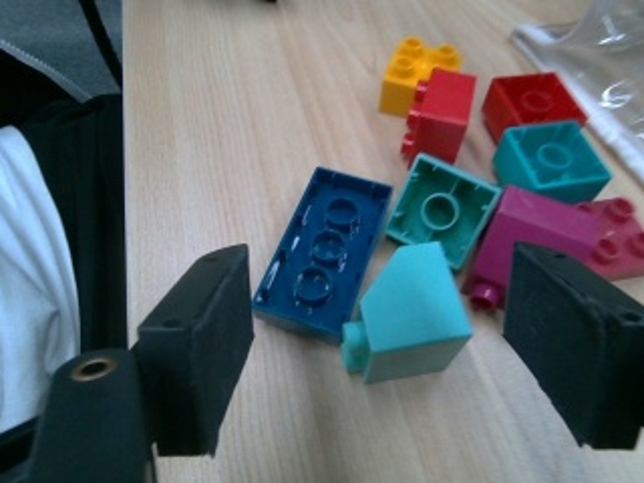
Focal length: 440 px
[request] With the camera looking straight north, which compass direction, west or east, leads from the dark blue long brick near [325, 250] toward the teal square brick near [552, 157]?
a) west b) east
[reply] b
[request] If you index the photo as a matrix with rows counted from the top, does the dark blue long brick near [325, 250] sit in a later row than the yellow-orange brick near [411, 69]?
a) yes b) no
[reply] a
